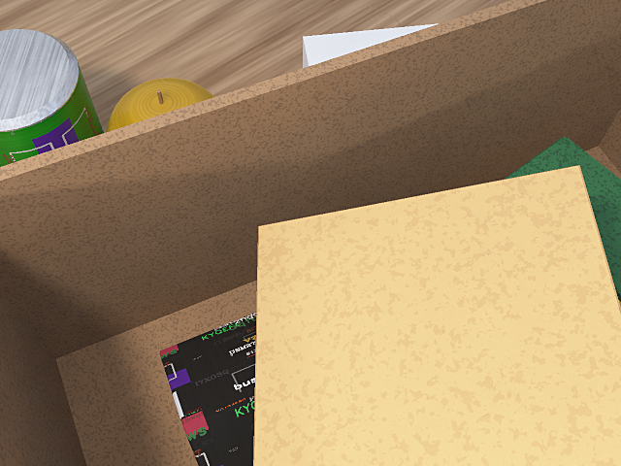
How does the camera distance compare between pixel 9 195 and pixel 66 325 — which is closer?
pixel 9 195

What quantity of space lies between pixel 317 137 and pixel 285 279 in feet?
0.258

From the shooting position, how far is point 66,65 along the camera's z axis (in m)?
0.391

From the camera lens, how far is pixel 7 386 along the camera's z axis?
0.285 metres

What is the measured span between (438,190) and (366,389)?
20.9 cm

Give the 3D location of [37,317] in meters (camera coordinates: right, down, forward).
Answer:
(-0.143, 0.044, 0.373)

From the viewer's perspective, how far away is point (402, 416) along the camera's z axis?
0.862ft

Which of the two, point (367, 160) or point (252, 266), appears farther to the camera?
point (252, 266)

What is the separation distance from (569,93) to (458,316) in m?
0.209

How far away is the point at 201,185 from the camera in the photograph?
0.340 m

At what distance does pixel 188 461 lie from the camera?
1.278ft

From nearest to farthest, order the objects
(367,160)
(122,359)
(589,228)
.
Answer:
(589,228)
(367,160)
(122,359)

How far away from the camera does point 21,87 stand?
0.383m

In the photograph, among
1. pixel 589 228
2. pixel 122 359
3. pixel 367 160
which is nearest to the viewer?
pixel 589 228

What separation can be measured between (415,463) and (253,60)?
14.55 inches

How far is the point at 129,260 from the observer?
0.366m

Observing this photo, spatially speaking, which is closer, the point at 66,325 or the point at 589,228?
the point at 589,228

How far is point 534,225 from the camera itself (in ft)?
0.942

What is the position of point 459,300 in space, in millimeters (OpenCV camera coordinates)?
(58, 26, 280)

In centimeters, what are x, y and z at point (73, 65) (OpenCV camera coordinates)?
(-13.1, -9.2, 39.4)

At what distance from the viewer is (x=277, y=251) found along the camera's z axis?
317mm

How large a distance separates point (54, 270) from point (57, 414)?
76mm

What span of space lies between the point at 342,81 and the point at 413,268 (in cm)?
9.2
